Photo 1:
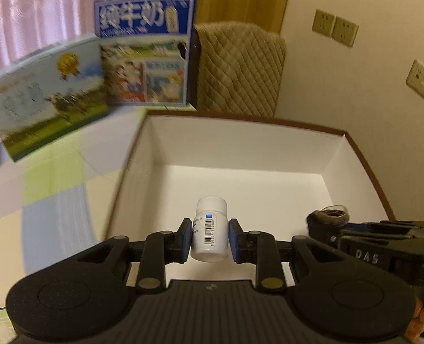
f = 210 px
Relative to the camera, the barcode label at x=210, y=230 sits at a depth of 132 mm.
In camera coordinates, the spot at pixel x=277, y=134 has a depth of 325 mm.
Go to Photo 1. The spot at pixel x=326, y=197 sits 364 mm from the camera.
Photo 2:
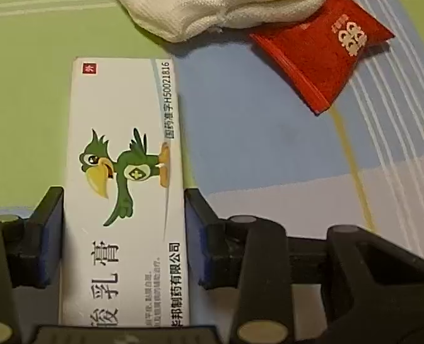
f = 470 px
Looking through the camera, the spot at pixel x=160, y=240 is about 143 mm away.
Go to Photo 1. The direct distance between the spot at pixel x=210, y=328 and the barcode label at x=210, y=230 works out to 90 mm.
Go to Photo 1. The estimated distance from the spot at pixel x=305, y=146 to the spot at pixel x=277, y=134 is 62 mm.
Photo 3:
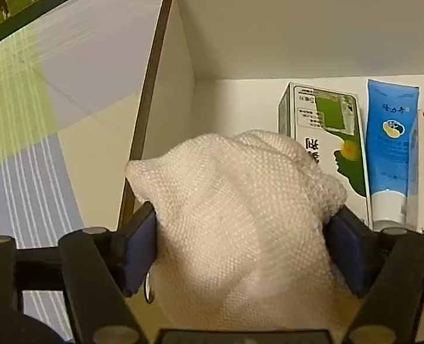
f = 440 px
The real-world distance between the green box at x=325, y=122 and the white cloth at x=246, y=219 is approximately 193 mm.
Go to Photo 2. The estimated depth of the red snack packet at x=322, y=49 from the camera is 203 mm.
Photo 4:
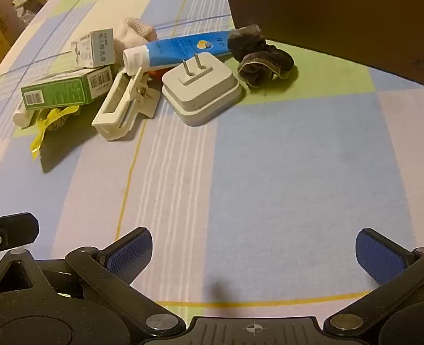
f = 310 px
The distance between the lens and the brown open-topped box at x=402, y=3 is 194 mm.
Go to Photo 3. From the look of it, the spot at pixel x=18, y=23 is 446 mm from the camera.
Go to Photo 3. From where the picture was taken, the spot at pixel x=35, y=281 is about 97 mm away.
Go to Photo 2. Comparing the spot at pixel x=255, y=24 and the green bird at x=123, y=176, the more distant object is the spot at pixel x=255, y=24.
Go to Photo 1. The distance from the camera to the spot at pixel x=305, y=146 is 343 mm.
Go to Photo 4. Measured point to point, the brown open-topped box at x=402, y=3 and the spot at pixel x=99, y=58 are 295 mm apart.
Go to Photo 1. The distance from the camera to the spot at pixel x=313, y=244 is 85 mm.
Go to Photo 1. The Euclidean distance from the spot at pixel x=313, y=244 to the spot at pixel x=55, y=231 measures 346 mm.
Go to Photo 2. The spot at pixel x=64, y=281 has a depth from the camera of 134 mm.
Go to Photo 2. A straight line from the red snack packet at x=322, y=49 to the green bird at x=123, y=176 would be 110 mm long.
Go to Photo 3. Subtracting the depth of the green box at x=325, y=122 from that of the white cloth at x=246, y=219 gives -174 mm.
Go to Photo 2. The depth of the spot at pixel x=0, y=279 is 76 mm.
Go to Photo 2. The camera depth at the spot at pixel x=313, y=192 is 194 mm.
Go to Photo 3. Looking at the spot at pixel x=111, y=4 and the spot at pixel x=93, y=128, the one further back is the spot at pixel x=111, y=4.
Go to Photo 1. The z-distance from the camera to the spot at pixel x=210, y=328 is 42 mm.
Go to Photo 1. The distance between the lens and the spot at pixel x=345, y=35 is 479 mm.
